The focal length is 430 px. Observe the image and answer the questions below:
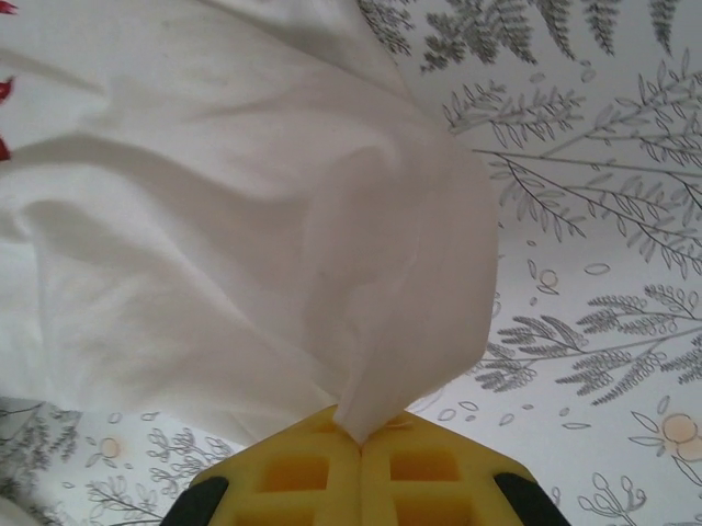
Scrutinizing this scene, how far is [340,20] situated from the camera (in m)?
0.159

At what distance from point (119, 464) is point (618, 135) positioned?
237 mm

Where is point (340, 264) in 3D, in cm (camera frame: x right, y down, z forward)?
(-0.5, 0.1, 15.5)

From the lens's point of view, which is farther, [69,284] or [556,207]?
[69,284]

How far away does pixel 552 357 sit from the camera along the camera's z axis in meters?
0.153

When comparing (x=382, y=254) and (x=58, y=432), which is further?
(x=58, y=432)

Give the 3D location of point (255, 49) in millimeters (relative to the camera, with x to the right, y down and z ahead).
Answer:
(-38, -81, 162)

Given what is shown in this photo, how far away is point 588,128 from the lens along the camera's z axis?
0.490 feet

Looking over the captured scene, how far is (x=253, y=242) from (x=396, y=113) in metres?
0.071

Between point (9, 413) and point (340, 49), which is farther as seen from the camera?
point (9, 413)

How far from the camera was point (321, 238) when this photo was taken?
0.518ft

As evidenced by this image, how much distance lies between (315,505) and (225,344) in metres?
0.118

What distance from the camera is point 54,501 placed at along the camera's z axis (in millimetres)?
189

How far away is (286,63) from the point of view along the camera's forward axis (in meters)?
0.160

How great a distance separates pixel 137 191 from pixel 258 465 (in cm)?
13.9

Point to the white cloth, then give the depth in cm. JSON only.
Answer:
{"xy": [221, 219], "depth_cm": 16.6}

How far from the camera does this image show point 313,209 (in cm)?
16.0

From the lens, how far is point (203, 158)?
169 millimetres
